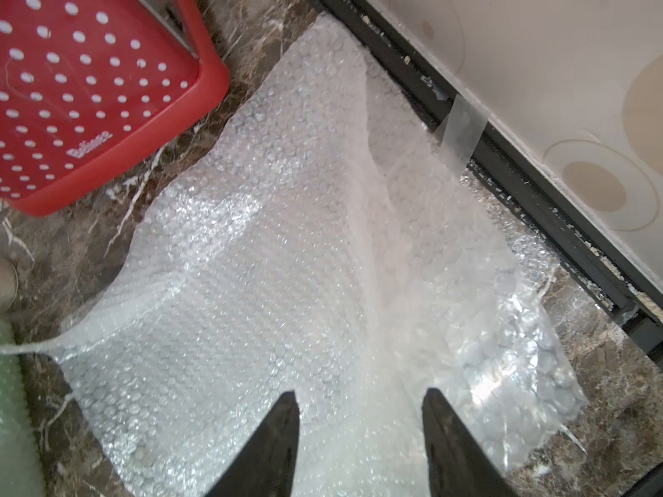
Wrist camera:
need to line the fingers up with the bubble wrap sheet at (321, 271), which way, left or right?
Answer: left
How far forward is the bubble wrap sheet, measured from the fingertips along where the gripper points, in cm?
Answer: 17
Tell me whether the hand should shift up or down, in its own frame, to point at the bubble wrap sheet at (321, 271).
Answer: down
